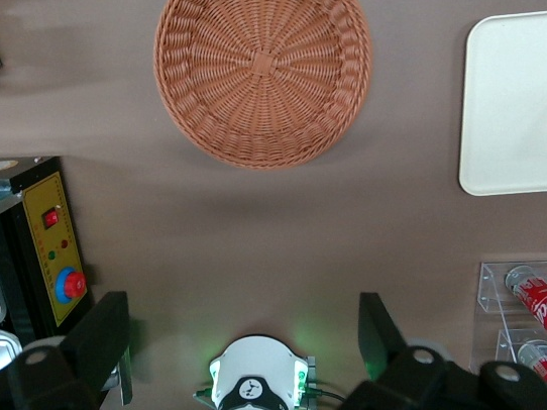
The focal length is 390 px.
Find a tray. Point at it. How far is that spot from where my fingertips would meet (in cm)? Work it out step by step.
Where the fingertips would meet: pixel (247, 298), depth ≈ 16.3 cm
Tray: pixel (516, 103), depth ≈ 57.4 cm
Ahead = object depth − fingertip depth = 57.4 − 16.3 = 41.1 cm
Right of the fingertips ≈ 36.6 cm
Down from the fingertips ≈ -15.5 cm
Straight-line distance = √(ahead² + right² + down²) = √(41.1² + 36.6² + (-15.5)²) = 57.2 cm
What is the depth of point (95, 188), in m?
0.655
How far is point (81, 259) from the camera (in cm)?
70.1
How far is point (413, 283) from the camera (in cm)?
68.2
